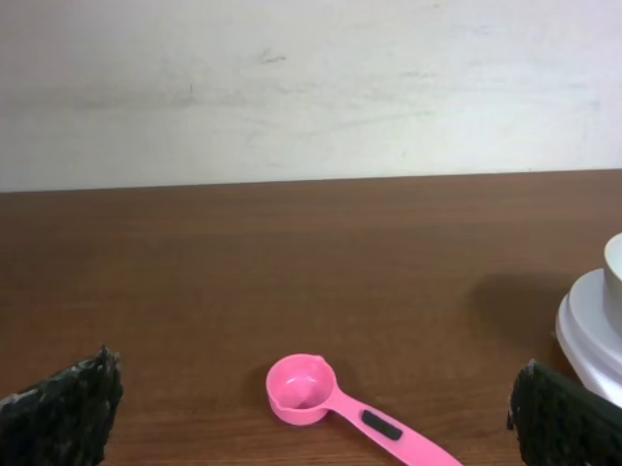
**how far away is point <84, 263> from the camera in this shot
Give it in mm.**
Approximately 455 millimeters.

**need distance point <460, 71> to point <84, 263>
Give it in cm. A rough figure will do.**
~52 centimeters

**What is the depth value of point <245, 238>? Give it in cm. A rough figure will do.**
Its depth is about 48 centimeters.

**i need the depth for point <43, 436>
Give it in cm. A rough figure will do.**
Around 7 centimeters.

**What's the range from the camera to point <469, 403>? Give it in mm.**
It's 283 millimeters away.

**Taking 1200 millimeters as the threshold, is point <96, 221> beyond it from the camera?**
nope

